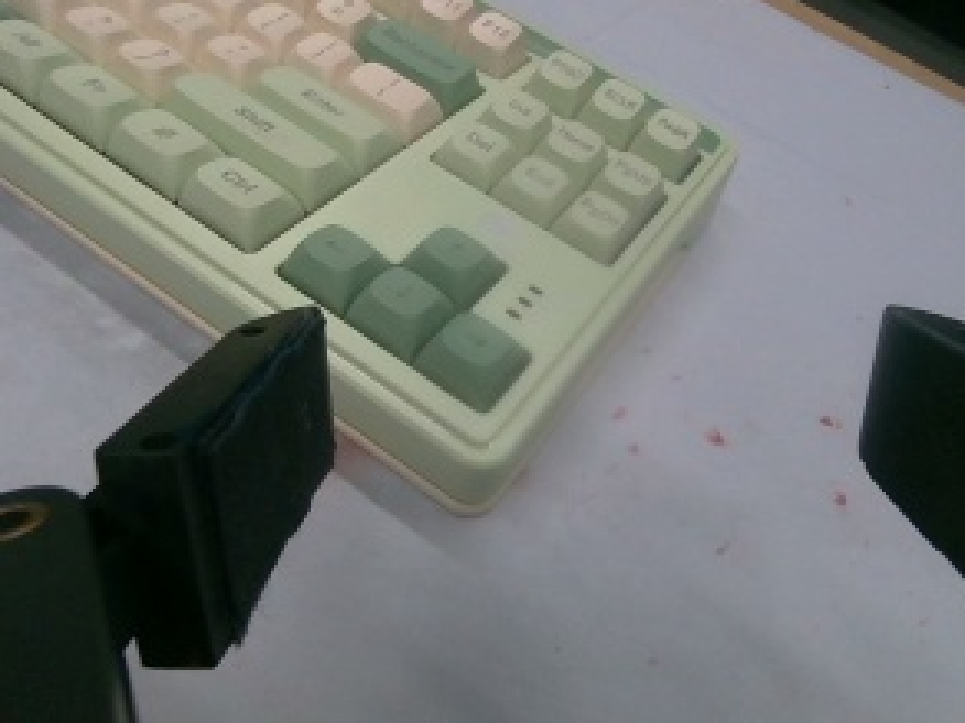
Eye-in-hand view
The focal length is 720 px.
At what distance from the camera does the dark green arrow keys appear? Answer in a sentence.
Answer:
The range from the camera to the dark green arrow keys is 0.154m.
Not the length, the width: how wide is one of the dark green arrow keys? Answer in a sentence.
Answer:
Edge to edge, the dark green arrow keys span 0.016m.
